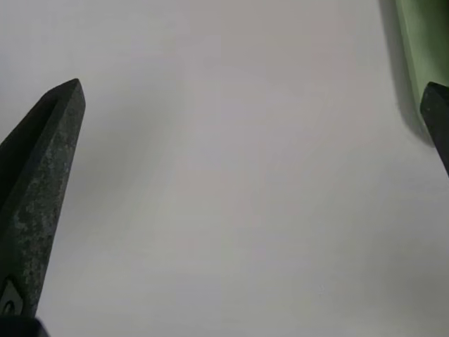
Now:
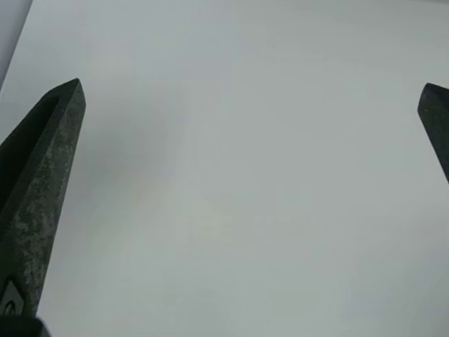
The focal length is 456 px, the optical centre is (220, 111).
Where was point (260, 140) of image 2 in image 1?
[122, 84]
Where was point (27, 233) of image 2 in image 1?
on the gripper
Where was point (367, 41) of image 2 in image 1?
out of view
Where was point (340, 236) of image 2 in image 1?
[244, 179]
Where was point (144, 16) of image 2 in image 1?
out of view
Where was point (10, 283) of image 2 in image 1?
on the gripper
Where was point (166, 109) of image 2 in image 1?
out of view
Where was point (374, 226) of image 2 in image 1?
[281, 157]
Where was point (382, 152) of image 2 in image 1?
[275, 65]
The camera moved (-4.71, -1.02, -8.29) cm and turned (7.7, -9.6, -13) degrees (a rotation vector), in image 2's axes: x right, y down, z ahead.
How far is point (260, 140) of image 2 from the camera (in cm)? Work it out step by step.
In image 1: (122, 84)
Lens distortion: small
With the camera's turn undone = (122, 84) rotated by (-7.7, 9.6, 13) degrees = (201, 133)
Disparity in x = 201 - 260 = -59 px
Pixels from centre = 201 - 220 = -19 px
Depth = (focal length · move right - pixels from centre · move ahead) / disparity = (456 · (-4.71) - (-19) · (-8.29)) / (-59) = (-2147.76 - 157.51) / (-59) = -2305.27 / (-59) = 39.1 cm
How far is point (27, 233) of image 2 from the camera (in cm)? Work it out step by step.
In image 1: it moves with the camera, so can't triangulate
Depth by eye ≈ 8.3 cm
